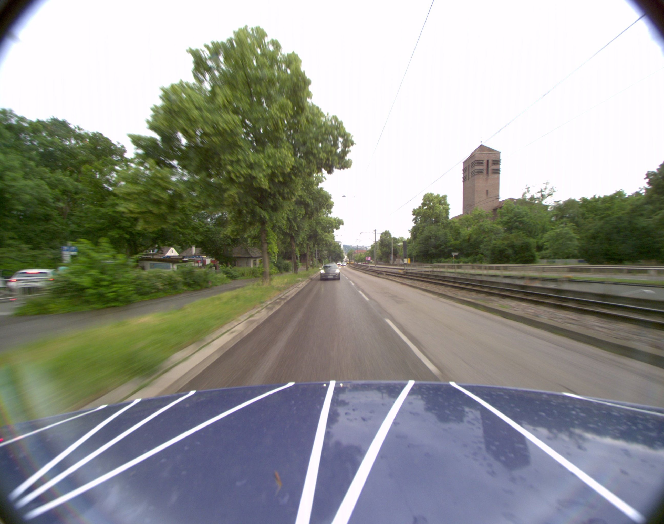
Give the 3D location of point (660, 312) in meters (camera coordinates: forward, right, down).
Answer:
(6.28, 8.80, 1.28)

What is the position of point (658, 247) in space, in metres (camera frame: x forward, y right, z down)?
(21.03, 29.34, -1.59)

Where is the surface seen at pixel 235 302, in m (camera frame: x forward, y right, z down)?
(8.62, -3.60, 1.39)

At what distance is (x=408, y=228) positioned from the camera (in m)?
58.5

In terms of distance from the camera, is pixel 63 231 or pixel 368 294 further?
pixel 63 231

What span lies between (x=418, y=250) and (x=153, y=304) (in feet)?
179

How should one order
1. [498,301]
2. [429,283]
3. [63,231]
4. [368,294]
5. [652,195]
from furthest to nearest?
[652,195] > [63,231] > [429,283] > [368,294] > [498,301]

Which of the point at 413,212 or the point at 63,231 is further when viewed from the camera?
the point at 413,212

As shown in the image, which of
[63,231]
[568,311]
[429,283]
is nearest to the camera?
[568,311]

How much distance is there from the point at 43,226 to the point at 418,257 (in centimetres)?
5955

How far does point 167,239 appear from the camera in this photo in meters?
25.4

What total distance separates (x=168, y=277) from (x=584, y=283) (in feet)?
74.8

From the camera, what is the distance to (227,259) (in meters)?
36.5

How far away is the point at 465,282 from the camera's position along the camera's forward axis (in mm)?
14908

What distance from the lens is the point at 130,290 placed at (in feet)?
27.2

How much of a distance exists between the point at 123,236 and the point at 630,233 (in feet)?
155

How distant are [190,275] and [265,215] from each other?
5.41 metres

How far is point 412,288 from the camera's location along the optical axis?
518 inches

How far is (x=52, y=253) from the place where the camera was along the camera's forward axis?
18.7 m

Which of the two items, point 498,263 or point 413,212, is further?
point 413,212

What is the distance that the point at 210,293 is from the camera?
1201 cm

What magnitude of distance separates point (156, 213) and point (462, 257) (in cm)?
5124

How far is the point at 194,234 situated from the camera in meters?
28.5
